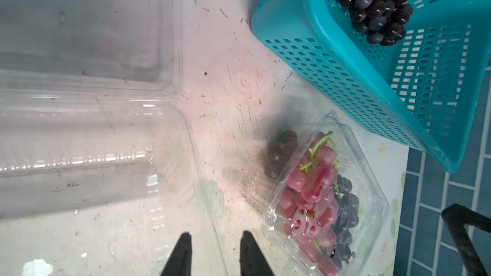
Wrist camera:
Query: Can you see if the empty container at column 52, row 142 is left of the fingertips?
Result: yes
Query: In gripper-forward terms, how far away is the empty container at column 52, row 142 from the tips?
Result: 0.065 meters
